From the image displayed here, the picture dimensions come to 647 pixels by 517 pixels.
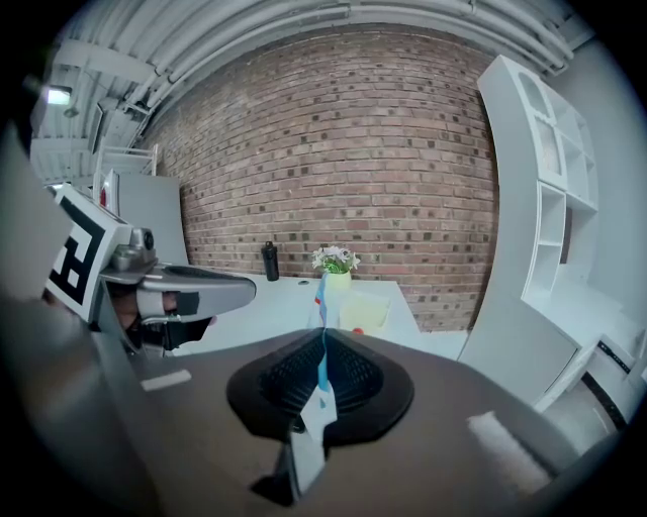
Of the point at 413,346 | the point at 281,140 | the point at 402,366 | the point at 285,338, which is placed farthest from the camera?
the point at 281,140

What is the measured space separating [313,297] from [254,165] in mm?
802

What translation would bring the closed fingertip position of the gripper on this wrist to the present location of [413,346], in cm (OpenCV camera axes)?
(23.7, 18.5, 22.5)

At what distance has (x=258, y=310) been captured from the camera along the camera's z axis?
53.8 cm

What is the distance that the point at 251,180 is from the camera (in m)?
0.789

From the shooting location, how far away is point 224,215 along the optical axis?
34.90 inches

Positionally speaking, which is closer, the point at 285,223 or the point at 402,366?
the point at 402,366

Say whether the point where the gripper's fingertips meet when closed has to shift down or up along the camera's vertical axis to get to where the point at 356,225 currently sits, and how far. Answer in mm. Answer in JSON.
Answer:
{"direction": "up", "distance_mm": 201}

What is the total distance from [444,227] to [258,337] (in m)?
0.905

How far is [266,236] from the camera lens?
2.806ft

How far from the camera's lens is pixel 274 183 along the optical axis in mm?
766

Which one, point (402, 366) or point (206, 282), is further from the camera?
point (206, 282)

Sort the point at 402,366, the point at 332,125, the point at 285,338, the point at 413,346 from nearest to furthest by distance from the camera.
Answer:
the point at 402,366 → the point at 285,338 → the point at 413,346 → the point at 332,125

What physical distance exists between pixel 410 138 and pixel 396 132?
7.4cm

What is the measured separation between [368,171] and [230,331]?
2.809 feet

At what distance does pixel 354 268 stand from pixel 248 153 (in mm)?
907

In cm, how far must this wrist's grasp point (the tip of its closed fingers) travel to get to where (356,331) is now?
27.9

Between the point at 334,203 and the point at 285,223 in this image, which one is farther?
the point at 285,223

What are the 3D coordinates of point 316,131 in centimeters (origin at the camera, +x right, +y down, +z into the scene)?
(-4.4, -63.3, 65.2)

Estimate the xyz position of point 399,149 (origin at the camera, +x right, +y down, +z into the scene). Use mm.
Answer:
(352, -503, 598)

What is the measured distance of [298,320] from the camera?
480mm

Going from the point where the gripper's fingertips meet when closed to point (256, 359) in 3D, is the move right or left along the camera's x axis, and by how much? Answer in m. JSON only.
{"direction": "left", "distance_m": 0.025}

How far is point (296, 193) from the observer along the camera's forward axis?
2.477 ft

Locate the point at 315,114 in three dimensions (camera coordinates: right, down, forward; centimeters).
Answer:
(-5.1, -73.7, 62.6)

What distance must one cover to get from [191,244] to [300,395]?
1.474 m

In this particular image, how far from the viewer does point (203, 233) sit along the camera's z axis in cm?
96.9

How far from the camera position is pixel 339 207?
730 mm
